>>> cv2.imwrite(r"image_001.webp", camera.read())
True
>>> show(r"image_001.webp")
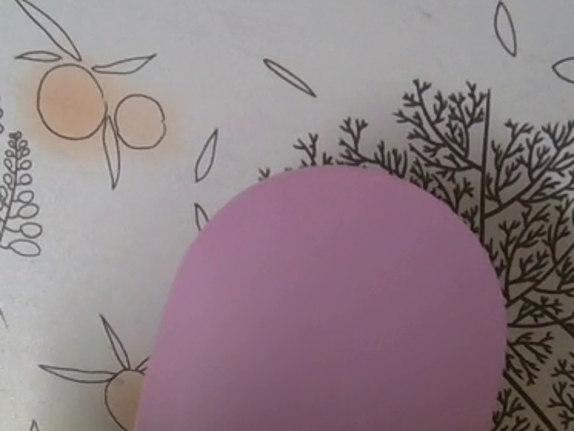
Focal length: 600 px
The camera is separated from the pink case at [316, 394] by 68 mm.
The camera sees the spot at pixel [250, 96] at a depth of 91 mm.
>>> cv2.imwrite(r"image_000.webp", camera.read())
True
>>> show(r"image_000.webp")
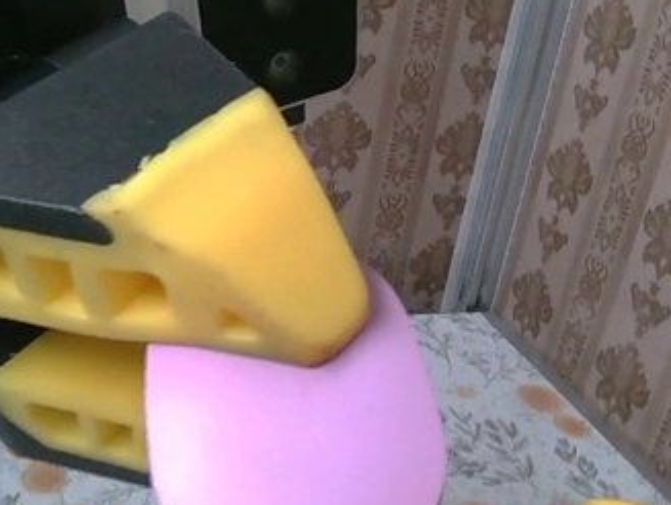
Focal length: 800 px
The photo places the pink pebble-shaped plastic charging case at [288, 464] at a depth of 103 mm.
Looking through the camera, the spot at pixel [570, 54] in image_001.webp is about 91 mm away.
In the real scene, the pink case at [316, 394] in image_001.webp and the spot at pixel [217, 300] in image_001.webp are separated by 16 mm, point to point.
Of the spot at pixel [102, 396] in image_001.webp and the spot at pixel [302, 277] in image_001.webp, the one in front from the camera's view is the spot at pixel [302, 277] in image_001.webp.
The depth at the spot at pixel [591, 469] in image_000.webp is 609 mm.
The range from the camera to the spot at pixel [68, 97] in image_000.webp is 121 mm.
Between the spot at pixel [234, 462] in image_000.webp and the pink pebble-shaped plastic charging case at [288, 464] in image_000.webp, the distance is 7 mm.
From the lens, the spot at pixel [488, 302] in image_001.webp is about 69 mm away.
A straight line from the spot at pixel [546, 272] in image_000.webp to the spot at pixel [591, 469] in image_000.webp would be 238 mm long.
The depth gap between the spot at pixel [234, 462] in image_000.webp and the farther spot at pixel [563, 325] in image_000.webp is 671 mm.
